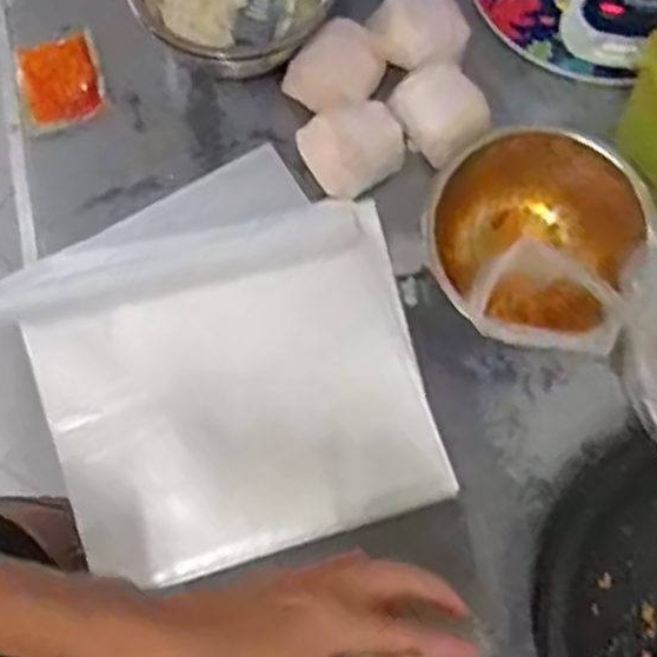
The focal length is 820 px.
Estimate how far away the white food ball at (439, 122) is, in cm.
67.3
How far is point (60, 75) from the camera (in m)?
0.702
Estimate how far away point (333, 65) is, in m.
0.672
